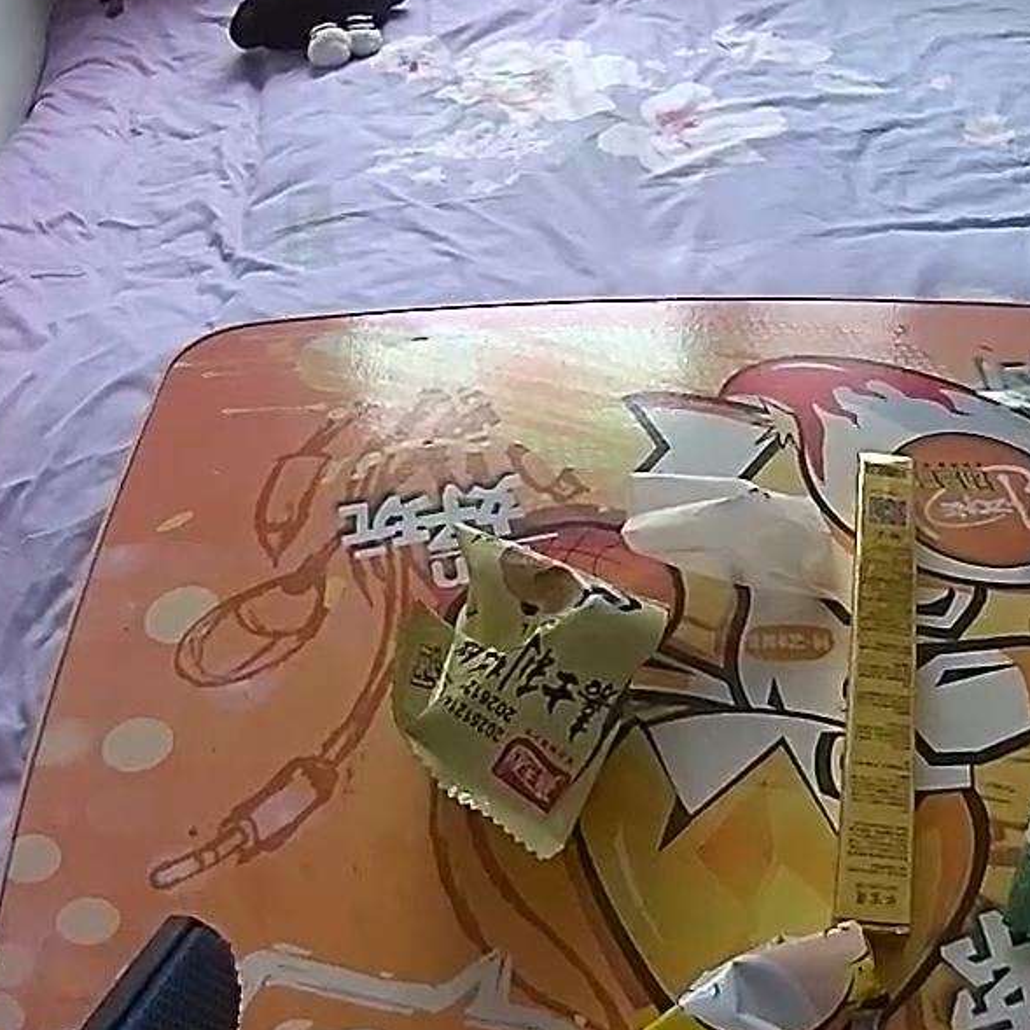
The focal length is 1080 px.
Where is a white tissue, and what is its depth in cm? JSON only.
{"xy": [730, 530], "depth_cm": 28.7}
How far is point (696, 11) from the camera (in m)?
1.169
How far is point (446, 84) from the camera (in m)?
1.050
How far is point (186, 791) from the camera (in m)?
0.253
